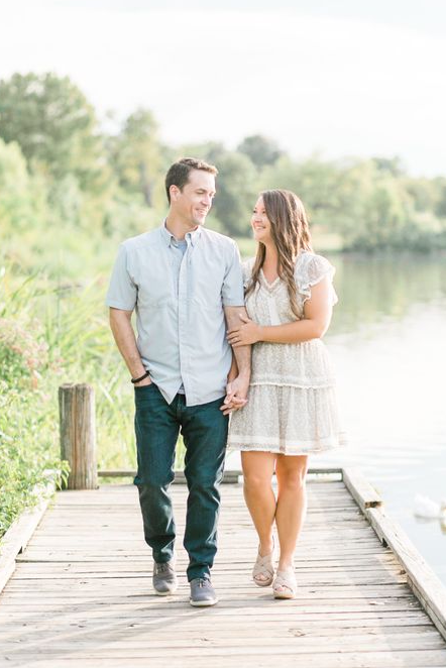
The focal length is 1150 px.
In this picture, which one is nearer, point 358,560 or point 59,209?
point 358,560

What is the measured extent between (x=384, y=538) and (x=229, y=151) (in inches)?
2576

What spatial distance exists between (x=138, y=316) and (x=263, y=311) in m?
0.50

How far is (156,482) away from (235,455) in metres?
6.12

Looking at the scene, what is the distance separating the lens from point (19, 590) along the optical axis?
4813 mm

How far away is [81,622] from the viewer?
4.39m

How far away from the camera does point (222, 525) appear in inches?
235

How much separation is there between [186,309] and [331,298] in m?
0.60

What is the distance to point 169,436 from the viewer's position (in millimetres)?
4568

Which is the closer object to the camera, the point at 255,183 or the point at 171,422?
the point at 171,422

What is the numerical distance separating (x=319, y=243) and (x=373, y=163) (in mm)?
10668

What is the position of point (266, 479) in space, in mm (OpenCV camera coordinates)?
(178, 590, 4644)

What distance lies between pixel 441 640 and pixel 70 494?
308cm

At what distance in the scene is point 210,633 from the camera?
13.9 ft

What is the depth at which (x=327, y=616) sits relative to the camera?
14.4ft

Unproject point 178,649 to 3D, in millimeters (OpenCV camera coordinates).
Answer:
(-159, 1117, 4068)

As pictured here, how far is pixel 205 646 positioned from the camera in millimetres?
4095

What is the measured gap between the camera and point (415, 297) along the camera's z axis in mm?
32569

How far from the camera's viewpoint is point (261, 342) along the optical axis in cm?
462

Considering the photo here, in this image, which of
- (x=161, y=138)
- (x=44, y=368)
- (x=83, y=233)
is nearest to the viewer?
(x=44, y=368)

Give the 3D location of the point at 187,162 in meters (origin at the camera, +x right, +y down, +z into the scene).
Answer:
(-0.14, -0.67, 4.47)

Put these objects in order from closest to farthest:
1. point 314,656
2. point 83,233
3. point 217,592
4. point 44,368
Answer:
point 314,656, point 217,592, point 44,368, point 83,233
